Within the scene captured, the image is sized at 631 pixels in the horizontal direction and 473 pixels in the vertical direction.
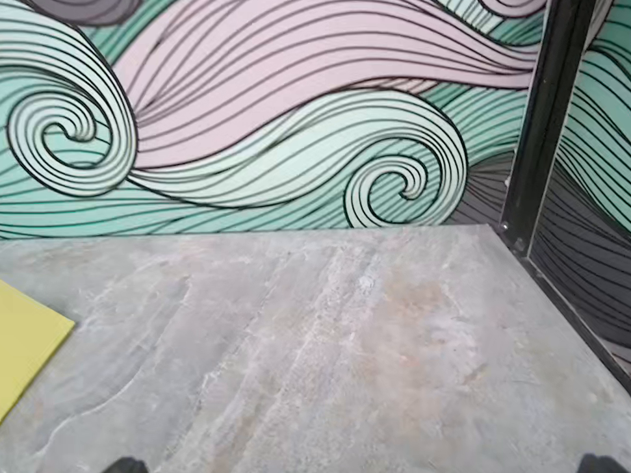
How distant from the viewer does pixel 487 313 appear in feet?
1.198

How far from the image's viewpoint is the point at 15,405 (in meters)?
0.290

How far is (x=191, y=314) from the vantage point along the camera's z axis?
0.359m

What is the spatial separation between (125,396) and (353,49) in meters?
0.350

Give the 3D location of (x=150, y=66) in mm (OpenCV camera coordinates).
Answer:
(-157, -153, 444)

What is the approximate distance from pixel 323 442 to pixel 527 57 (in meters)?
0.421

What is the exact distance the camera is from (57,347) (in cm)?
32.7

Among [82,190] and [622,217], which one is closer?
[622,217]

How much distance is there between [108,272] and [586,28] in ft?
1.557

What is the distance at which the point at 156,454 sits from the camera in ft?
0.847

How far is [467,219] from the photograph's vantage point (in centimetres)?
53.7

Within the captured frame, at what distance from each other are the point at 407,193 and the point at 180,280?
0.896ft

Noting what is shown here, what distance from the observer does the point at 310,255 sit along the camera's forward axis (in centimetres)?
42.8

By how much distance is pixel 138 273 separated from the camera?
404 millimetres

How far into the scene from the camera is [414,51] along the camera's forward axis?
1.470 feet

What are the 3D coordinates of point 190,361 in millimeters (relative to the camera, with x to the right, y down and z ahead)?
(-86, 83, 318)

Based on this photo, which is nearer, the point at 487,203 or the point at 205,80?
the point at 205,80

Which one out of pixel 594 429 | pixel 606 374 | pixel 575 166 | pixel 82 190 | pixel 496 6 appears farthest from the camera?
pixel 82 190

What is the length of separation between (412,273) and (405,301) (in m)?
0.043

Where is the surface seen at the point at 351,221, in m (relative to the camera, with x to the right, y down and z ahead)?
(0.047, -0.017, 0.529)

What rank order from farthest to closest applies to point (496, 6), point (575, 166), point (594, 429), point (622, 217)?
1. point (496, 6)
2. point (575, 166)
3. point (622, 217)
4. point (594, 429)

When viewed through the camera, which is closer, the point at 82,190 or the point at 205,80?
the point at 205,80

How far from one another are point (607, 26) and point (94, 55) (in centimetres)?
46.5
